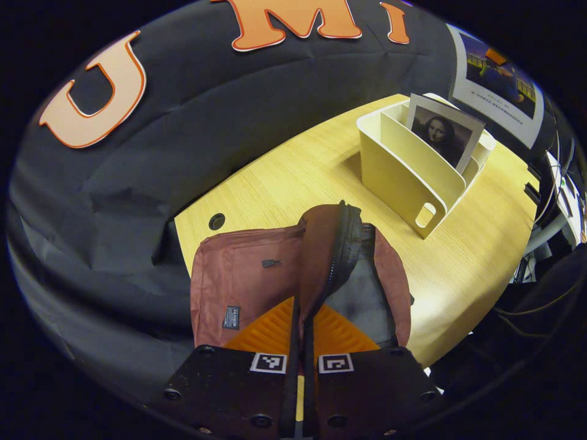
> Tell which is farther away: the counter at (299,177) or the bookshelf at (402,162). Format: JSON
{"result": "counter"}
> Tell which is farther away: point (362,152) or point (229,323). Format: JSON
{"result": "point (362,152)"}
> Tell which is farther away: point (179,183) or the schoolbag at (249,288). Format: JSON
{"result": "point (179,183)"}
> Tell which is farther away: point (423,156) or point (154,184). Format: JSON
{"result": "point (154,184)"}
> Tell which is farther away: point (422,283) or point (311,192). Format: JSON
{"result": "point (311,192)"}
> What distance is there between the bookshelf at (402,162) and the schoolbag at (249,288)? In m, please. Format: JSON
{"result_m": 0.366}
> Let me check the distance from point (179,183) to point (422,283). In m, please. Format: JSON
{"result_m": 0.655}
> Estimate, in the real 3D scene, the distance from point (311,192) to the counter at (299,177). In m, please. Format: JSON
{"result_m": 0.068}
